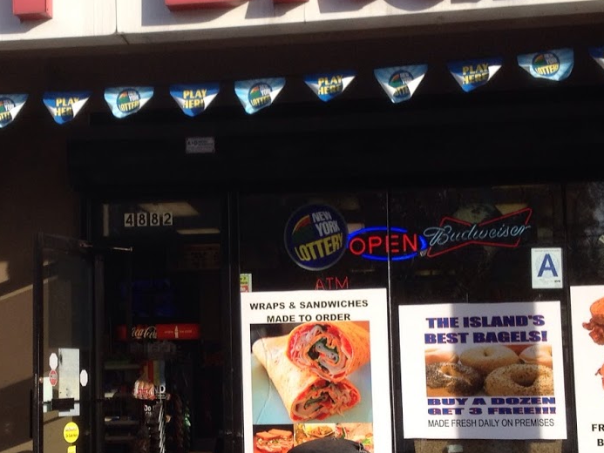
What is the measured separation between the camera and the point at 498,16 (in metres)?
8.37

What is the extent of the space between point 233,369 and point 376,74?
2.91 metres

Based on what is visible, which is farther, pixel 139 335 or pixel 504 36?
pixel 139 335

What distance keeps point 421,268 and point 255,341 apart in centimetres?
145

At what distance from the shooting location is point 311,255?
35.5ft

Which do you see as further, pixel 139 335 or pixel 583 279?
pixel 139 335

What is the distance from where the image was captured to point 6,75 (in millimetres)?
9717

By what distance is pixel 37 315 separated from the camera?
957 cm

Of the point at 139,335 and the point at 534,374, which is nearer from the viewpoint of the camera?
the point at 534,374

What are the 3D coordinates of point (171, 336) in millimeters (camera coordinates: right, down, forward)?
(-1246, 1053, 12656)

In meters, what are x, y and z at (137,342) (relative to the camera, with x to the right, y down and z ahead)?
(-1.55, 1.10, 12.43)

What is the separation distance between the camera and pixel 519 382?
10545 millimetres

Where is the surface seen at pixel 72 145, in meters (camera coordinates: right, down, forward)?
(-1.89, -0.66, 10.84)

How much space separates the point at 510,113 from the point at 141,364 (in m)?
4.28

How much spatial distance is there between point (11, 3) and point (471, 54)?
149 inches

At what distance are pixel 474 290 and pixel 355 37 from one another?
2.69 m

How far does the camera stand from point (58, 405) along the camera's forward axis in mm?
10187

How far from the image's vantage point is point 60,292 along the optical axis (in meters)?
10.3

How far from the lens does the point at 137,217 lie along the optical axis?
1108cm

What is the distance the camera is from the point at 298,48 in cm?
1053

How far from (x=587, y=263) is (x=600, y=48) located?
2.21 meters
